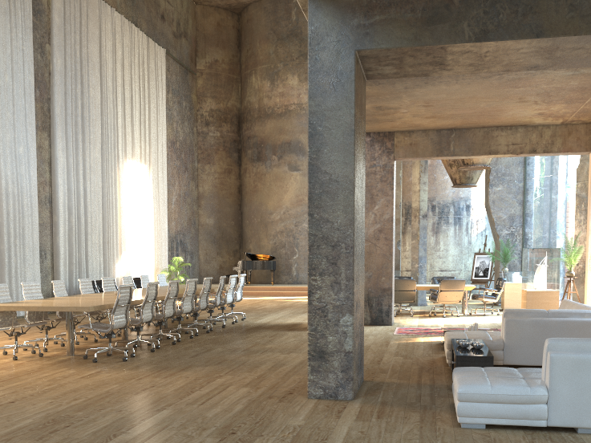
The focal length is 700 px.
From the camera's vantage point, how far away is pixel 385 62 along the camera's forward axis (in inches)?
284

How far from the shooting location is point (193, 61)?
29.3m

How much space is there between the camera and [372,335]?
12428mm

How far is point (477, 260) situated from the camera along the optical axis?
76.2 ft

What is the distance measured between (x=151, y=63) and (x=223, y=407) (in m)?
19.8

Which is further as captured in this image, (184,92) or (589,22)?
(184,92)

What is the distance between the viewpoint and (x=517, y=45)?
22.0 feet

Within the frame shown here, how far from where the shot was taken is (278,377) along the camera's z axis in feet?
25.9

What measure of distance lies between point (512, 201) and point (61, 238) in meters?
12.2

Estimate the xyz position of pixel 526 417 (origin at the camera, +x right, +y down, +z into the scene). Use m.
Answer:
(1.81, 1.53, 5.42)

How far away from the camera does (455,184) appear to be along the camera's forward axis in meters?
23.2

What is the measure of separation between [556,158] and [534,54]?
23.0 m

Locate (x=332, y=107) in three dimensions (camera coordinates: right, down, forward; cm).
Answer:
(34, -104, 680)

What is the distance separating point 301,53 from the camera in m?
28.6

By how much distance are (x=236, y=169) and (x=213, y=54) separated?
4691 mm

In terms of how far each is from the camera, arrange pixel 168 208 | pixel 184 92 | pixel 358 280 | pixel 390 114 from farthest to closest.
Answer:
pixel 184 92
pixel 168 208
pixel 390 114
pixel 358 280

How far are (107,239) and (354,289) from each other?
1502cm

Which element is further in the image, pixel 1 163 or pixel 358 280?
pixel 1 163

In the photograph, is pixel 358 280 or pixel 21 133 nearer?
pixel 358 280

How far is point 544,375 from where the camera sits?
18.3ft

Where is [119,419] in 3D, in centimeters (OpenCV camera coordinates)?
(-150, 167, 578)

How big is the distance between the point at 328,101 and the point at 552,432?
3525 mm

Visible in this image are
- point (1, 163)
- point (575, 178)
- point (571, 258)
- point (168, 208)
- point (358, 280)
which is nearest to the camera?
point (358, 280)
